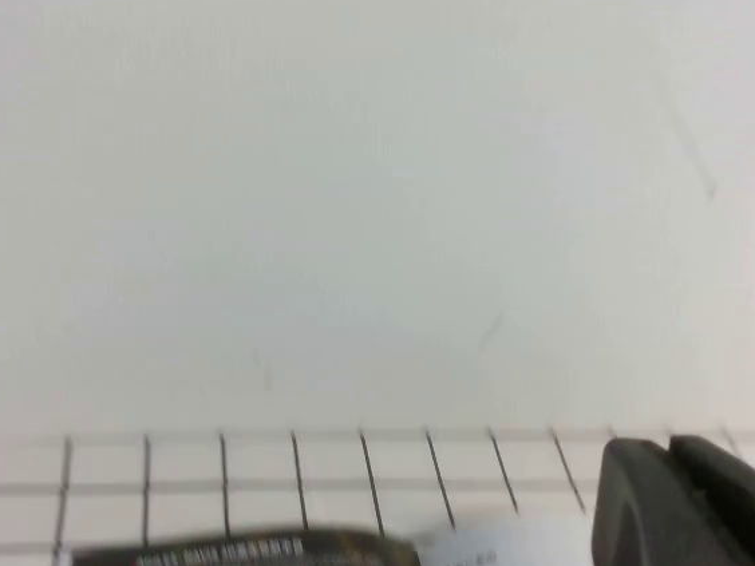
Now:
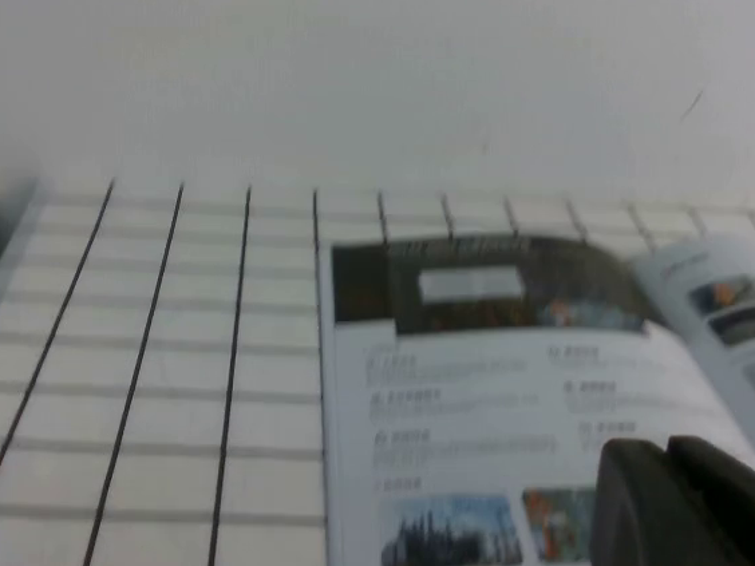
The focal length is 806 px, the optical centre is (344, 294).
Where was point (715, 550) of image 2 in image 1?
on the gripper
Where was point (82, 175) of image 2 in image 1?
out of view
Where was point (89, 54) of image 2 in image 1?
out of view
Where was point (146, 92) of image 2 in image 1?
out of view
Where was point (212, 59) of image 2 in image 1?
out of view
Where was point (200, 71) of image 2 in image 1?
out of view
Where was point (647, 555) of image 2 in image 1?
on the gripper
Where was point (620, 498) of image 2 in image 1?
on the gripper
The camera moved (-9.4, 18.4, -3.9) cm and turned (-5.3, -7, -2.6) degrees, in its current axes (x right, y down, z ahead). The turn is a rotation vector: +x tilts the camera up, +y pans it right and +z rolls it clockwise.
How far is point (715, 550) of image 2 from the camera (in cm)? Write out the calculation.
Same point in image 1: it moves with the camera, so can't triangulate
Depth: about 8.1 cm
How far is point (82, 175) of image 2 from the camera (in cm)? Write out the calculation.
Same point in image 1: out of view, so can't triangulate
Depth: about 52.5 cm
